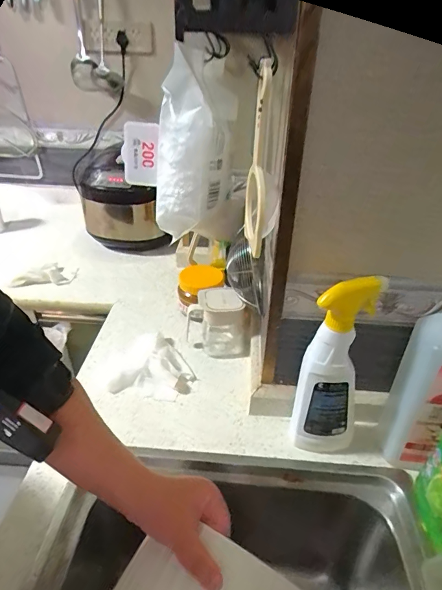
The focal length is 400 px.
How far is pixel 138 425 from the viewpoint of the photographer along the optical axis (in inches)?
22.33

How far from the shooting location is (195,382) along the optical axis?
25.63 inches

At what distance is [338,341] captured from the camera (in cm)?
45.4

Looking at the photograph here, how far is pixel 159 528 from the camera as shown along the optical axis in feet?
1.200

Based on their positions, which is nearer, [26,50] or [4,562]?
[4,562]

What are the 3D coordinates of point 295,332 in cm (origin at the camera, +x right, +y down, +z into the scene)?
(10.1, 5.0, 53.5)

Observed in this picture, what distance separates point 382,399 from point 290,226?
304 millimetres

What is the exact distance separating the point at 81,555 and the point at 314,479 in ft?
1.132

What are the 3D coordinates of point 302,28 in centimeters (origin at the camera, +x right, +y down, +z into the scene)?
(6.5, -21.4, 31.7)

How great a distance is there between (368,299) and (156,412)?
0.356m

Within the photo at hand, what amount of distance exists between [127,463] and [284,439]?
0.256m

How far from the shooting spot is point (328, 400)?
49.7 cm

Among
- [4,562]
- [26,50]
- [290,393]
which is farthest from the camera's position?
[26,50]

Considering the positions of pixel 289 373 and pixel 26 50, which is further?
pixel 26 50

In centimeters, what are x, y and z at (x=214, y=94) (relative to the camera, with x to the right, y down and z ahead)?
(-0.9, -25.9, 51.0)

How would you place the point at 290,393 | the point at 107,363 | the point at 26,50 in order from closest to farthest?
the point at 290,393
the point at 107,363
the point at 26,50

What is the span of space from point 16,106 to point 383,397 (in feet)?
3.348

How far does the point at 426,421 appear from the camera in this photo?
48.3cm

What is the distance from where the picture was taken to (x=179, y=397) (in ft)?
2.049

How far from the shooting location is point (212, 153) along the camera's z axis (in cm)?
59.7

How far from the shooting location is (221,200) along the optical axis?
0.669m

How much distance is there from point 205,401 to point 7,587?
1.042 feet
